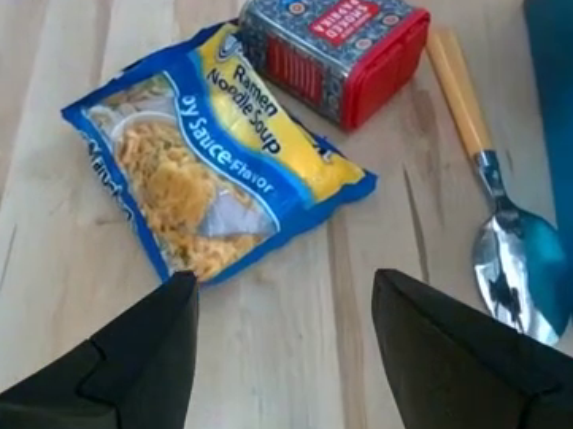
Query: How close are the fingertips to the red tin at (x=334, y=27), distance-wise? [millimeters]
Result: The fingertips are 199 millimeters from the red tin at (x=334, y=27).
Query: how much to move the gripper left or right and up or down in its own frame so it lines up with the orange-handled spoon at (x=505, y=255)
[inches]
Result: The in-plane displacement from the gripper axis to the orange-handled spoon at (x=505, y=255) amounts to 4.3 inches to the right and 1.9 inches down.
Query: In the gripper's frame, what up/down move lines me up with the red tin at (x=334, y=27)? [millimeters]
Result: The up/down offset of the red tin at (x=334, y=27) from the tool axis, in the gripper's frame, is 51 millimeters up.
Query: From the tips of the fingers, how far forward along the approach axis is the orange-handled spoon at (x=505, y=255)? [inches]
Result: 4.9 inches or so.
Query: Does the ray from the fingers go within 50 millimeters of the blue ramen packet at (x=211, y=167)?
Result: yes
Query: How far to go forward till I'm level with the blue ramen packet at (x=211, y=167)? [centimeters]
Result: 14.2 centimeters.
